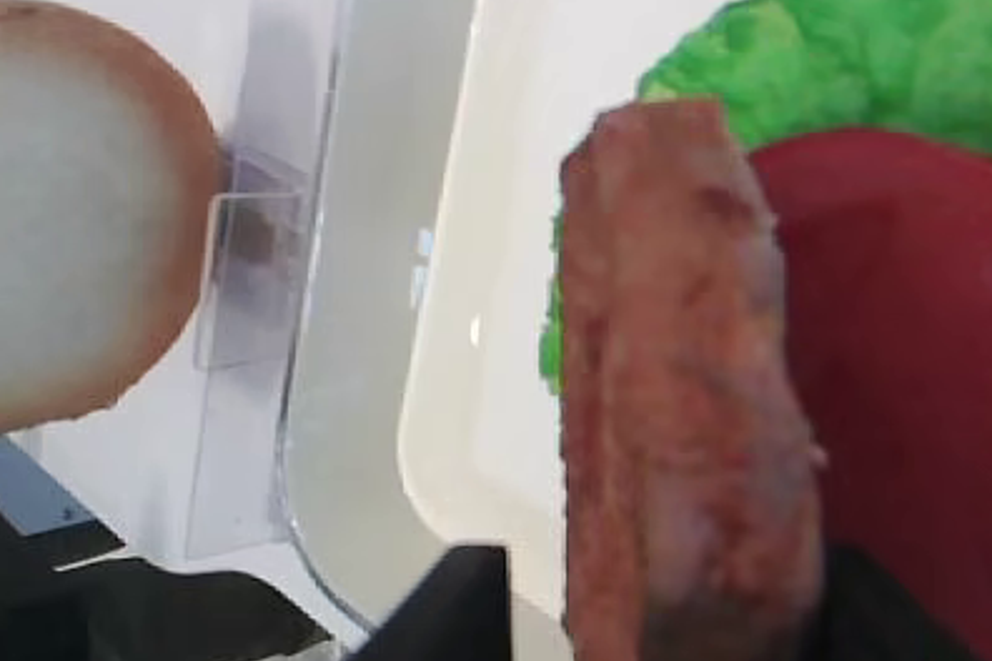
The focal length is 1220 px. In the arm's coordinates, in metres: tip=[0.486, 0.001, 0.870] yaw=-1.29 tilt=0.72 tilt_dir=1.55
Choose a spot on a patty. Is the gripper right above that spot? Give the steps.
Patty: at (685, 539)
Going straight down, the gripper lands at: (651, 624)
Gap right in the image ~ 0.012 m
Gap up in the image ~ 0.014 m
Image right, in the arm's axes = (cos(yaw), sin(yaw)) = (cos(-1.29), sin(-1.29)) = (0.277, -0.961)
Image up, in the arm's axes = (-sin(yaw), cos(yaw)) = (0.961, 0.277)
Move = gap right * image right + gap up * image up = 0.012 * (0.277, -0.961) + 0.014 * (0.961, 0.277) = (0.017, -0.008) m
Goal = tip + move = (0.486, 0.001) + (0.017, -0.008) = (0.503, -0.007) m
Distance to move = sqrt(0.017**2 + (-0.008)**2) = 0.019 m
Lined up (within 0.02 m)? 0.019 < 0.02, so yes
